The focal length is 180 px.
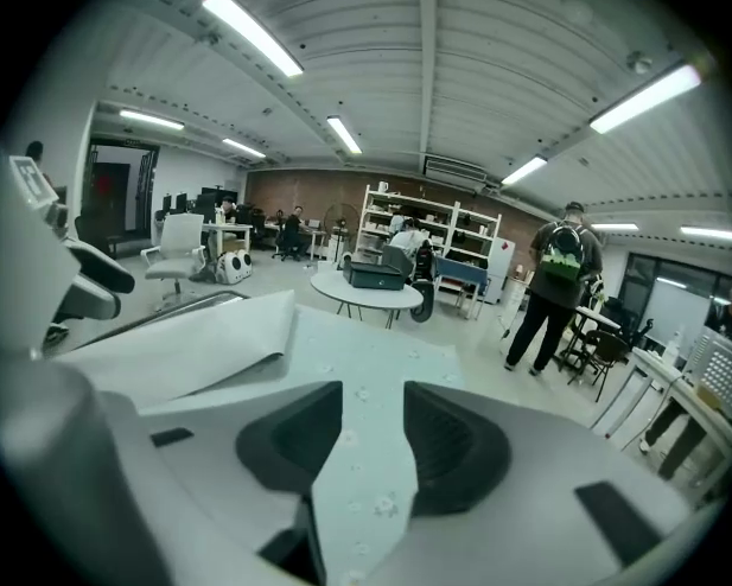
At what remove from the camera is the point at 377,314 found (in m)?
2.10

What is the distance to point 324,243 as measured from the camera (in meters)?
4.85

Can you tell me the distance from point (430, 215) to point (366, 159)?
216.7cm

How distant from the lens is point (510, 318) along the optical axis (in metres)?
2.95

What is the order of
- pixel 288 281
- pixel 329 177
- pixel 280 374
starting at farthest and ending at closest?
pixel 329 177 → pixel 288 281 → pixel 280 374

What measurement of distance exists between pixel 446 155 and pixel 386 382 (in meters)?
4.25

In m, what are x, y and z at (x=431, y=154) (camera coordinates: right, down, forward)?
(1.201, -2.599, 2.748)

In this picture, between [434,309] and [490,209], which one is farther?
[490,209]

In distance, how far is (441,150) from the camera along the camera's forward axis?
2.75 meters

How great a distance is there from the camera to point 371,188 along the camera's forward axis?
4126 mm

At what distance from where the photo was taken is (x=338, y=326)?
41.5 centimetres

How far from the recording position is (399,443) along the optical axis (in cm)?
17.7

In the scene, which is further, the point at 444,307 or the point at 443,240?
the point at 443,240

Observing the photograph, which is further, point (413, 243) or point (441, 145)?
point (441, 145)

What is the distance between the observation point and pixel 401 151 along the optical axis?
9.853ft

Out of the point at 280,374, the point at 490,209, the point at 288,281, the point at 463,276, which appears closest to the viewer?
the point at 280,374

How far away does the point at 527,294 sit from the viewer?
3.64 meters

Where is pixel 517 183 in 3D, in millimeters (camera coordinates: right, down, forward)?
(3259, -2393, 2774)

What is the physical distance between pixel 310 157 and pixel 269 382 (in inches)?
225.71

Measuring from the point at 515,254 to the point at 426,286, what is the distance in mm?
3684

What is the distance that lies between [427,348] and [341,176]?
5.01m

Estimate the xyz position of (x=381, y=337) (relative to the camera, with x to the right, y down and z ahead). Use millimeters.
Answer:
(35, 101, 398)

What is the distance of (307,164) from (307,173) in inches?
10.40
